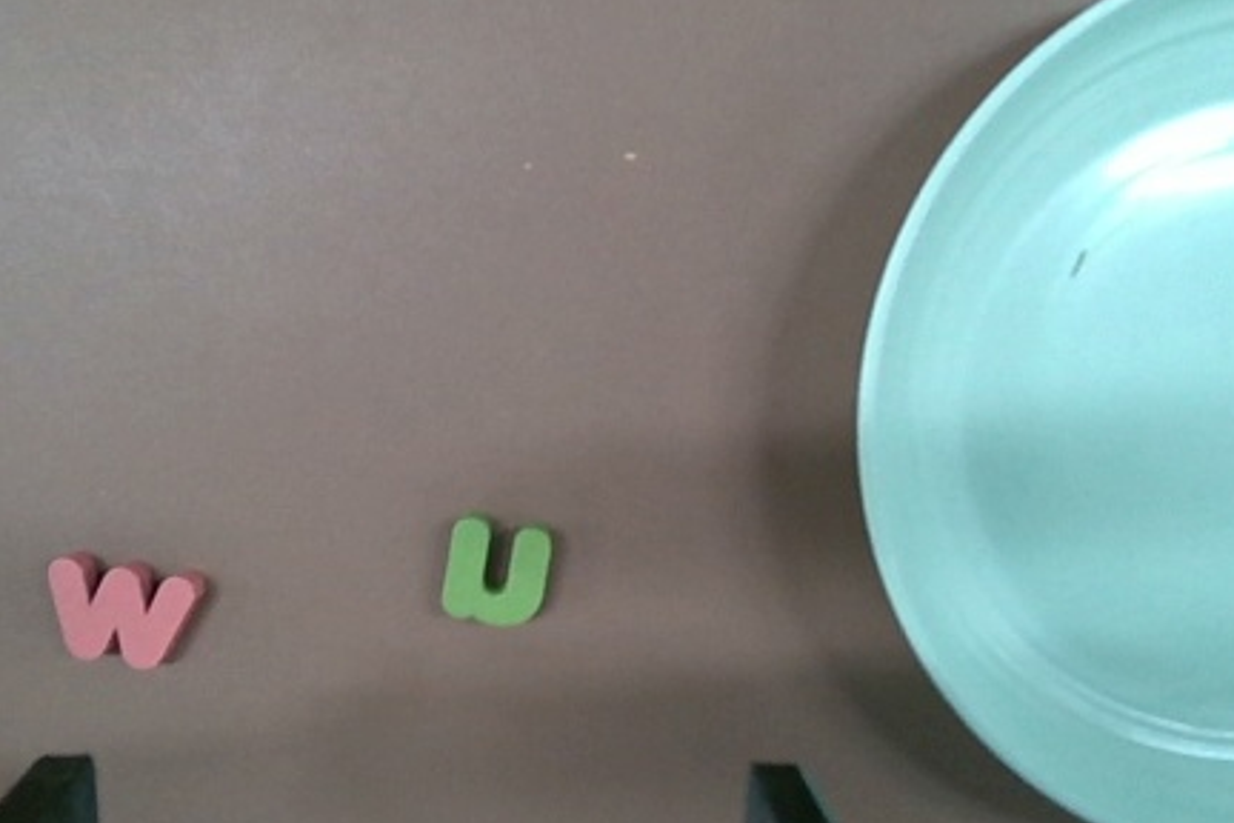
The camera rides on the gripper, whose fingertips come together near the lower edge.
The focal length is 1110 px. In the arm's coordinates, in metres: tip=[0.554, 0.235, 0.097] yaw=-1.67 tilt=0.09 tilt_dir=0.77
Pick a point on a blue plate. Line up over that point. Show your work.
Blue plate: pixel (1135, 390)
Where the gripper would land: (484, 618)
Gap right in the image ≈ 0.147 m
Gap up in the image ≈ 0.053 m
Image right, in the arm's axes = (cos(yaw), sin(yaw)) = (cos(-1.67), sin(-1.67)) = (-0.099, -0.995)
Image up, in the arm's axes = (-sin(yaw), cos(yaw)) = (0.995, -0.099)
Move = gap right × image right + gap up × image up = 0.147 × (-0.099, -0.995) + 0.053 × (0.995, -0.099) = (0.038, -0.152) m
Goal = tip + move = (0.554, 0.235) + (0.038, -0.152) = (0.592, 0.083) m
Length of the move = √(0.038² + (-0.152)²) = 0.157 m
Lined up before moving (within 0.02 m)? 0.157 ≥ 0.02, so no
